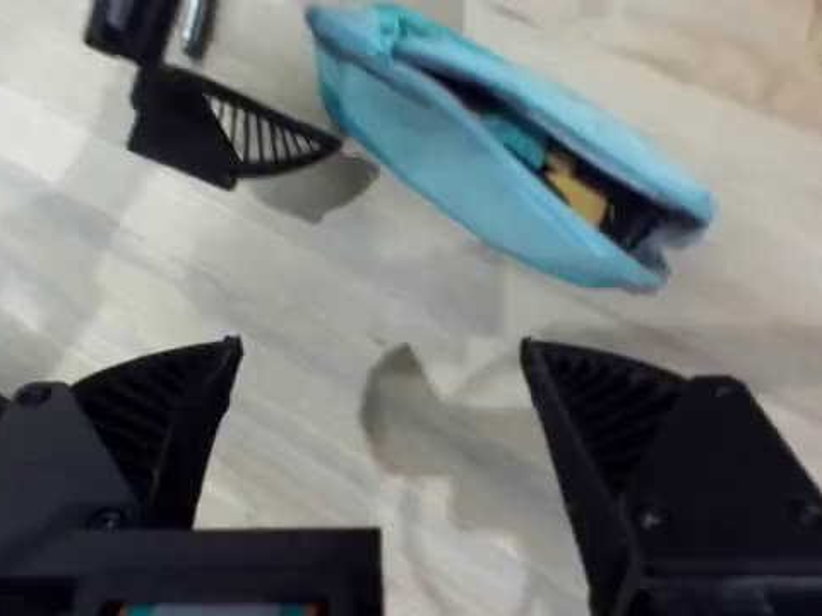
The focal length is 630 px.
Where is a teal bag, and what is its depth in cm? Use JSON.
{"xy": [459, 118], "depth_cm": 29.3}
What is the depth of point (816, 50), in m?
0.338
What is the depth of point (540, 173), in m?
0.340
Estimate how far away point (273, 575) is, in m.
0.095
